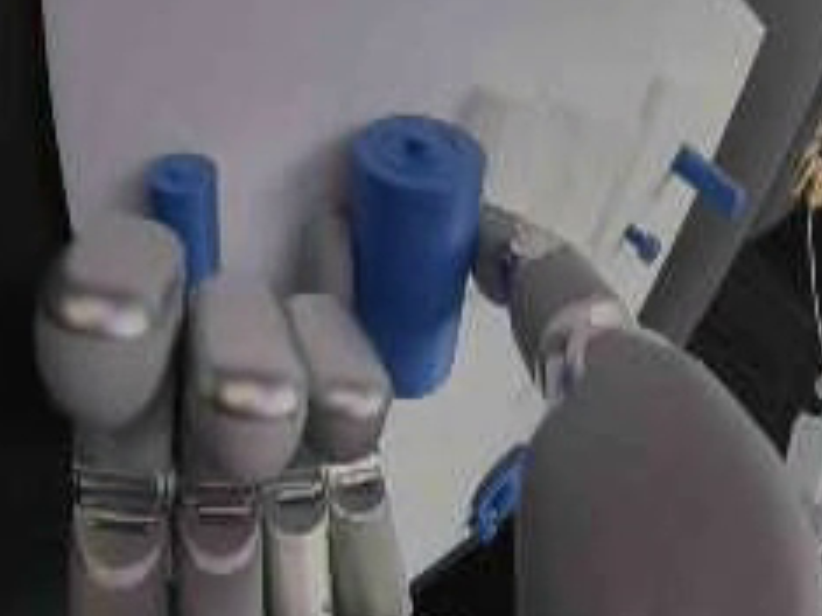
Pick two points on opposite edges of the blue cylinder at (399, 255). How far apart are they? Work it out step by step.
Real size ≈ 3.0 cm
Endpoints: (355, 251), (470, 263)
Apparent size = √((470 - 355)² + (263 - 251)²) = 116 px
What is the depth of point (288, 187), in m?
0.110
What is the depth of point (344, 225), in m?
0.122
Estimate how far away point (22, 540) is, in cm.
11.1
